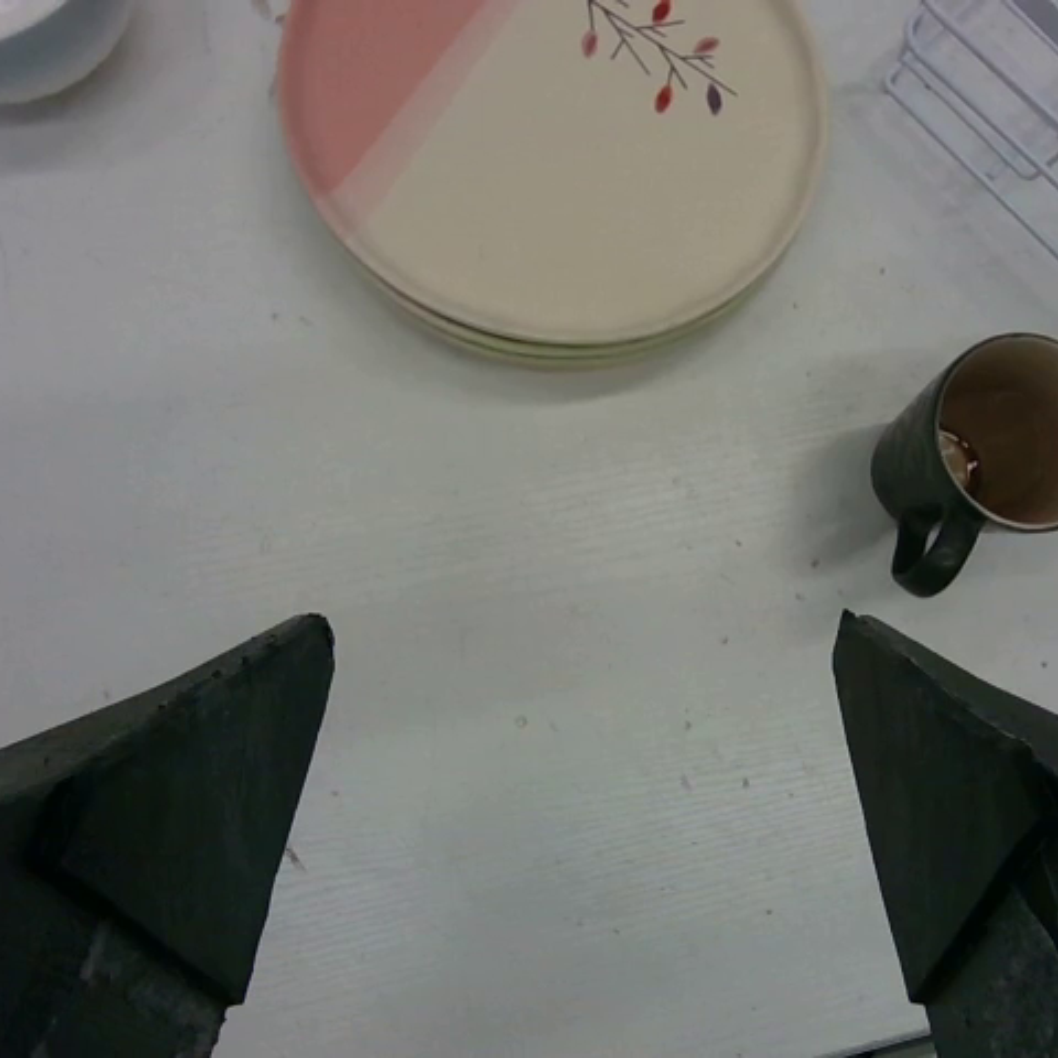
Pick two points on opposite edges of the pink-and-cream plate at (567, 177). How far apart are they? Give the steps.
Real span ≈ 19.3 cm
Edge pixels: (303, 179), (816, 179)
Span in pixels = 816 − 303 = 513 px
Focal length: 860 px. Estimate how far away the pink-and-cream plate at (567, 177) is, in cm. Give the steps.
Distance from the camera = focal length × real span ÷ span in pixels = 860 × 19.3 ÷ 513 = 32.4 cm
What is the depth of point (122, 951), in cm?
8.9
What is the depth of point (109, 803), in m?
0.086
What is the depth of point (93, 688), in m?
0.316
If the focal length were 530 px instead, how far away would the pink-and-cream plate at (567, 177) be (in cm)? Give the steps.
Distance from the camera = focal length × real span ÷ span in pixels = 530 × 19.3 ÷ 513 = 19.9 cm
